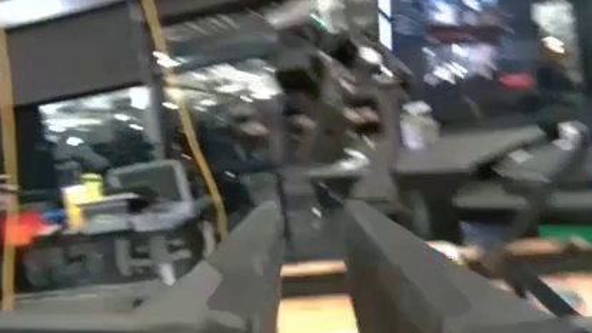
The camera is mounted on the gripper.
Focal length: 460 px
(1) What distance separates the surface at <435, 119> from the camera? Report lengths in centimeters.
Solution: From the lens, the surface at <435, 119> is about 111.2 centimeters away.
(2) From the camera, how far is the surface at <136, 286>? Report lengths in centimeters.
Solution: Looking through the camera, the surface at <136, 286> is about 377.2 centimeters away.
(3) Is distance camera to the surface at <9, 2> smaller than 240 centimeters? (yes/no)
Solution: no
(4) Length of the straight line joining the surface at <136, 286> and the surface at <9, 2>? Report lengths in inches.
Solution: In the real scene, the surface at <136, 286> and the surface at <9, 2> are separated by 101.1 inches, point to point.
